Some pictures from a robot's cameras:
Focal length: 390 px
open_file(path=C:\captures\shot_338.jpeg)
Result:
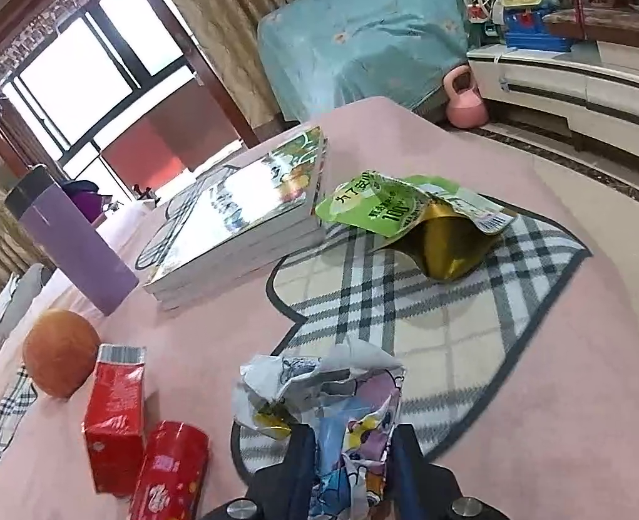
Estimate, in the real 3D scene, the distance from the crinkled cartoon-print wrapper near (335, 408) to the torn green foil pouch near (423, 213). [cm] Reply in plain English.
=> Around 8.5 centimetres, point to point.
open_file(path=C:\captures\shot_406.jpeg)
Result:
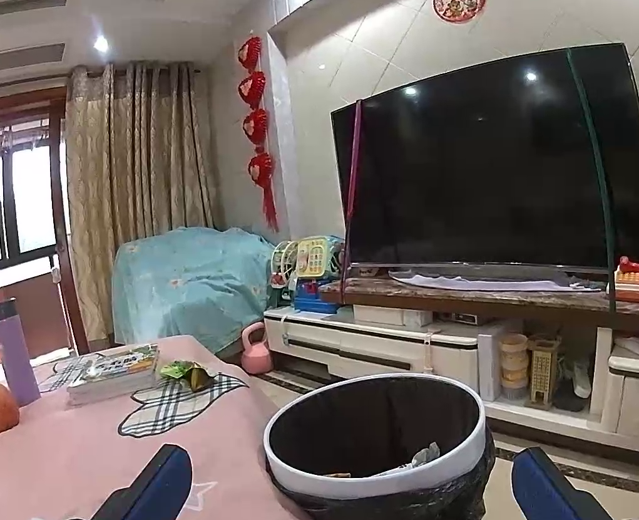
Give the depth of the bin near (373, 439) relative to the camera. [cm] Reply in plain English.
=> Maybe 40.3 centimetres.
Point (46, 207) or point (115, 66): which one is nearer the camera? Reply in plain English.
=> Looks like point (115, 66).
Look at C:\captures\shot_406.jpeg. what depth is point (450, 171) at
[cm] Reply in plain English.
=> Around 127.3 centimetres.
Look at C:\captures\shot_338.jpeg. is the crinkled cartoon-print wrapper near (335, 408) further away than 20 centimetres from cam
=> No.
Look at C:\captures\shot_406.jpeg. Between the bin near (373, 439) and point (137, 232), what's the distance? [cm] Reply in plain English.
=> ~254.7 centimetres
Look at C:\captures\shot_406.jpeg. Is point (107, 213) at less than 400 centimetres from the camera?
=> Yes.
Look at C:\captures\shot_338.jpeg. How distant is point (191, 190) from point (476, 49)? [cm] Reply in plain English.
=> Estimated: 127.3 centimetres.
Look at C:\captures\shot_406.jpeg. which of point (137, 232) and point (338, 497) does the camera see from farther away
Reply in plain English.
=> Point (137, 232) is deeper.
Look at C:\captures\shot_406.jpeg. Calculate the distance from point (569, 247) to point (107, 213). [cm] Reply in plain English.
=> Close to 259.4 centimetres.
